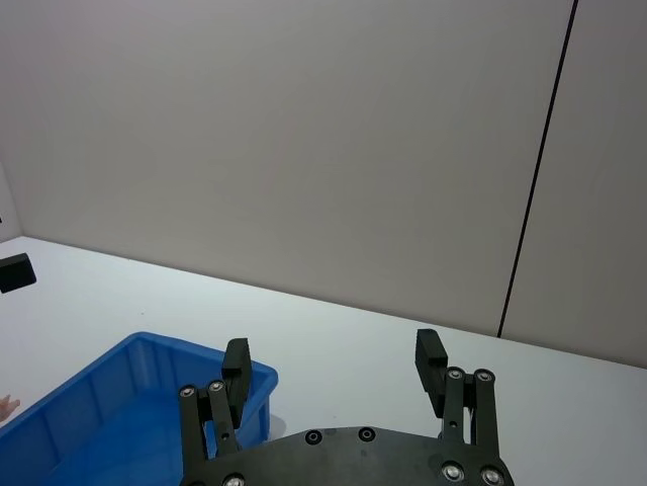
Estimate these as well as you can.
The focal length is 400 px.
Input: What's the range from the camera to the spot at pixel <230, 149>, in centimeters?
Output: It's roughly 59.5 cm from the lens.
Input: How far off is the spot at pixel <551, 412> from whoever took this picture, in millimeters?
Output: The camera is 440 mm from the spot at pixel <551, 412>.
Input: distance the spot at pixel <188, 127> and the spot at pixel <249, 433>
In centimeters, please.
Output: ~44.9 cm
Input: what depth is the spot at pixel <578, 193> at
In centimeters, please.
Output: Looks like 46.1 cm.
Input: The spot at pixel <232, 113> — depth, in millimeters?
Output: Approximately 574 mm.
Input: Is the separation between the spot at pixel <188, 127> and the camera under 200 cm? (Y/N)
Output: Y.
